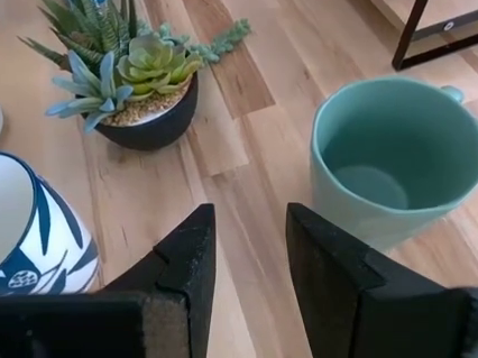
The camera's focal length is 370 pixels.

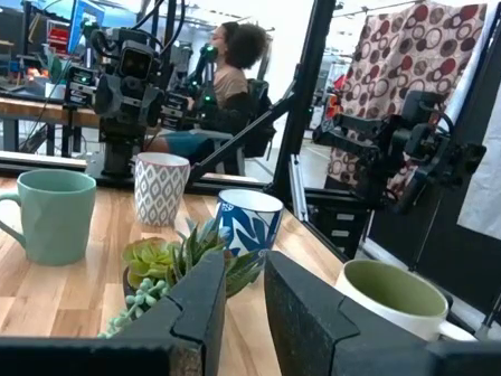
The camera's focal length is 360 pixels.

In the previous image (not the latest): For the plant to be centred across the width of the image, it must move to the right.
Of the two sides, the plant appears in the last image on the left.
